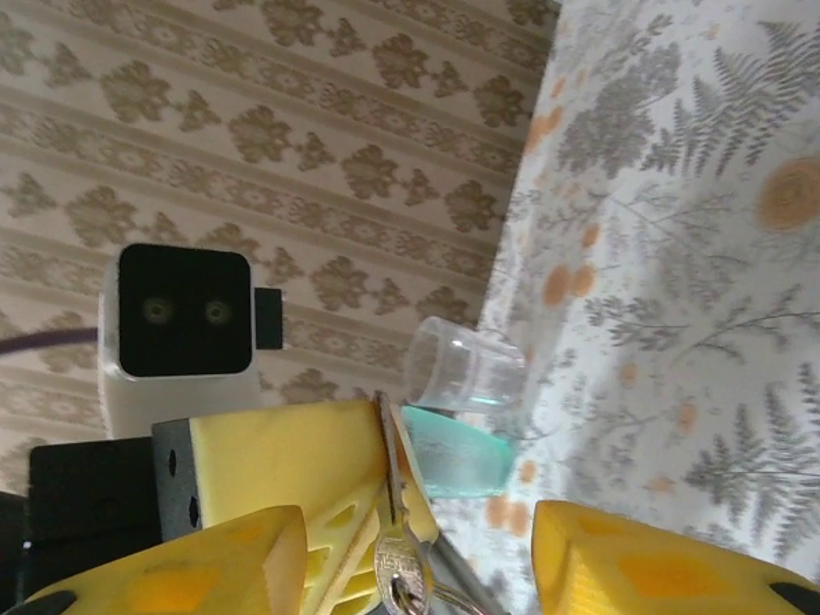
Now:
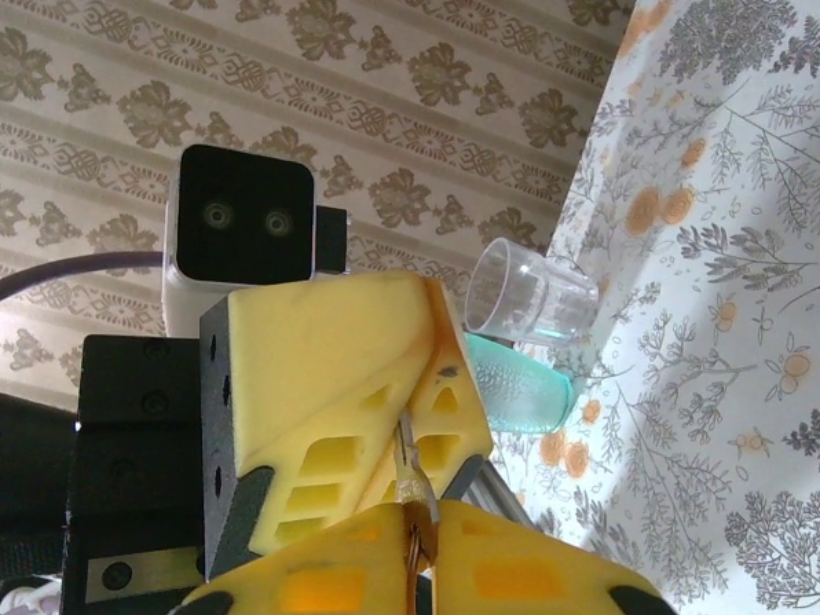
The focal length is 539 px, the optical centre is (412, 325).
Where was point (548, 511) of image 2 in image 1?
[496, 572]
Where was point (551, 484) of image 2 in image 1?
[497, 546]
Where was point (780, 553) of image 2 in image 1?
hidden
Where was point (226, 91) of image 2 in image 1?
[171, 193]
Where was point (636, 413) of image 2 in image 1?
[565, 469]
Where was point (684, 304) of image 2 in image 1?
[595, 367]
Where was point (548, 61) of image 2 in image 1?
[466, 157]
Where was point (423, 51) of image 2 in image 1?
[354, 152]
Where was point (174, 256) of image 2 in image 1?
moved
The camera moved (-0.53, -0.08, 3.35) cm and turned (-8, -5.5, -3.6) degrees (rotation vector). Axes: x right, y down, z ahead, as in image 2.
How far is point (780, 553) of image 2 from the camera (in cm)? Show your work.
Match in image 1: hidden, so can't triangulate
Depth: about 24.5 cm
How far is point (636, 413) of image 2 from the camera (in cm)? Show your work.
Match in image 1: (565, 469)
Lens distortion: small
Without the rotation = (565, 469) rotated by (8, 5.5, 3.6) degrees = (610, 405)
Parallax in x = 610 - 636 = -26 px
Pixels from centre = 610 - 412 = 198 px
Depth = (focal length * move right - pixels from centre * move ahead) / parallax = (539 * (-0.53) - 198 * 3.35) / (-26) = (-285.67 - 663.3) / (-26) = -948.97 / (-26) = 36.5 cm
